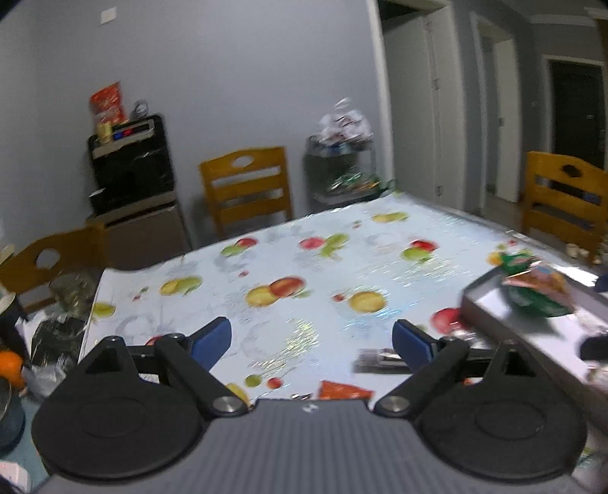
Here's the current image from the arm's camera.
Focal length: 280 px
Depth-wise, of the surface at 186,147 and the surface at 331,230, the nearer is the surface at 331,230.
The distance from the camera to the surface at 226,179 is 53 inches.
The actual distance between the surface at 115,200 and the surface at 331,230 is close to 41 inches.
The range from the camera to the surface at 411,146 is 98 inches.
